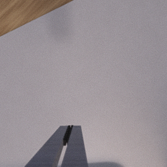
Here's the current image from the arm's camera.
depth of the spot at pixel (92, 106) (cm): 20
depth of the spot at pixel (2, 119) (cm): 21
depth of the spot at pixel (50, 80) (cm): 19
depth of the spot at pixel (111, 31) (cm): 17
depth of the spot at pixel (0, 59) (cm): 18
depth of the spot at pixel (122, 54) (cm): 18
